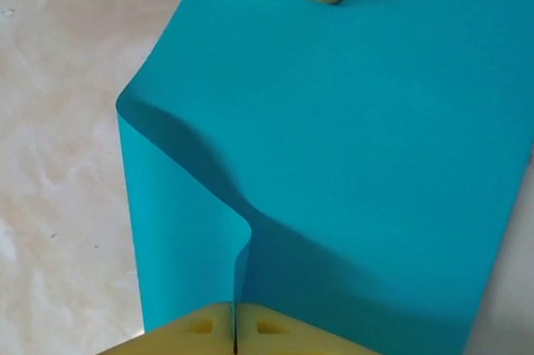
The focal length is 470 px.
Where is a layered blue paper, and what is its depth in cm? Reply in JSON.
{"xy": [327, 157], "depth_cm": 10.7}
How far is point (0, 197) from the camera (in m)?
0.150
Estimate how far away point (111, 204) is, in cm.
13.0
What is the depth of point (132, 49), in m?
0.145
